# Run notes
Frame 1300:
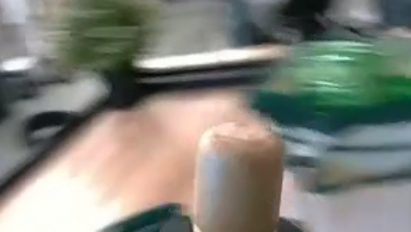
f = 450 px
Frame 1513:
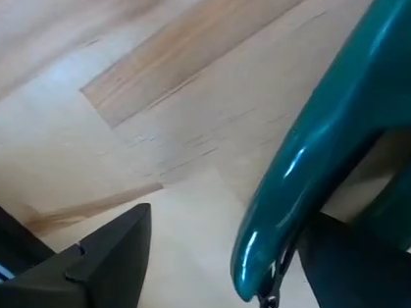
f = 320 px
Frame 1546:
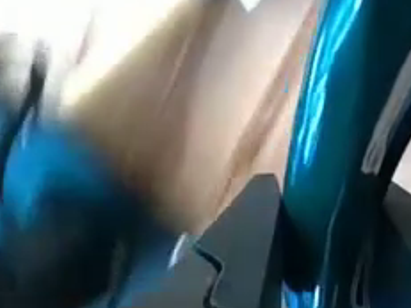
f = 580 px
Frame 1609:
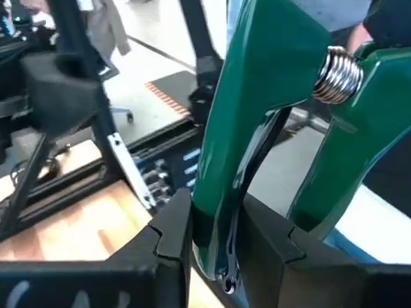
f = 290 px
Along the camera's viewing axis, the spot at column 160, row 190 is 2 feet out.
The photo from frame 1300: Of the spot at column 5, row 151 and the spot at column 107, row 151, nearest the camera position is the spot at column 107, row 151.
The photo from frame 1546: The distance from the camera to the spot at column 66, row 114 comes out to 1 foot.
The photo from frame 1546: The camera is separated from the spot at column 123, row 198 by 1 foot.
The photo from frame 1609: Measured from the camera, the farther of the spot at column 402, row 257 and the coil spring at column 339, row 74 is the spot at column 402, row 257.
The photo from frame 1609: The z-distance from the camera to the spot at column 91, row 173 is 2 feet.
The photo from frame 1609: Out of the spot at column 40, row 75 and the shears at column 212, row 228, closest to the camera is the shears at column 212, row 228.
